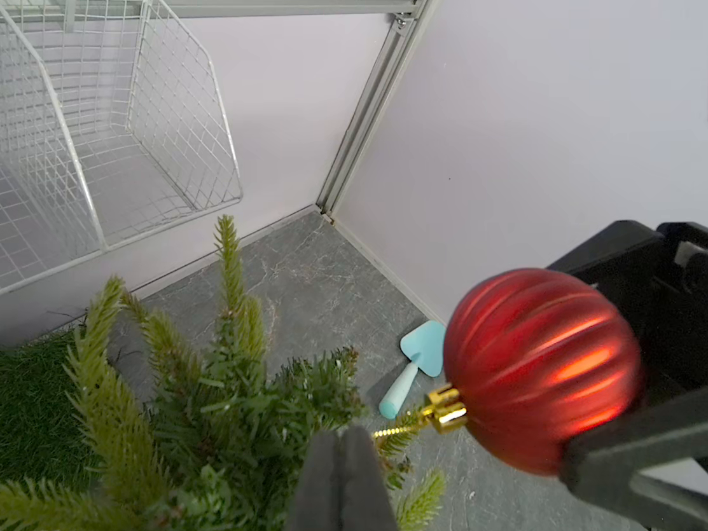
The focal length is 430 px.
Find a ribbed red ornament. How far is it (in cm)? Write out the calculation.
Position in the image: (542, 358)
Opposite edges: (466, 425), (606, 298)
Span in pixels = sqrt((606 - 466)^2 + (425 - 298)^2) = 189 px
Real span: about 5.1 cm
Depth = focal length * real span / span in pixels = 430 * 5.1 / 189 = 11.6 cm
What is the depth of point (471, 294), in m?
0.136
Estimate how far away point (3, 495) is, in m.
0.138
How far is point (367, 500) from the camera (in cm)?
7.2
